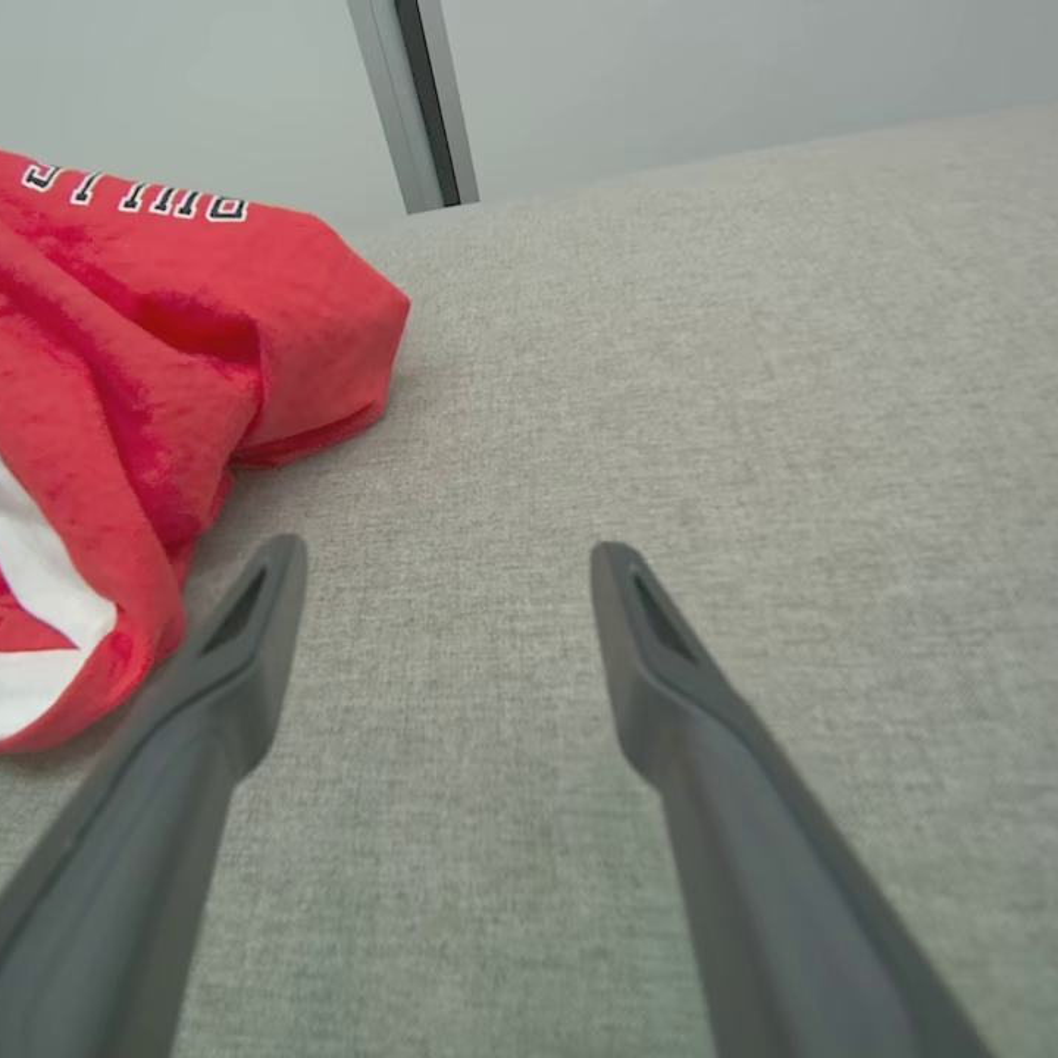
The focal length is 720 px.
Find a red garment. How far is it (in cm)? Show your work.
Position in the image: (137, 332)
Opposite edges: (8, 750), (126, 181)
Apparent span = sqrt((126 - 8)**2 + (750 - 181)**2) = 581 px
Real span ~ 14.2 cm
Distance from the camera = focal length * real span / apparent span = 720 * 14.2 / 581 = 17.6 cm
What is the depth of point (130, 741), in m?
0.072
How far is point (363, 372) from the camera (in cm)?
21.0
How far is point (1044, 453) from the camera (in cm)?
16.1
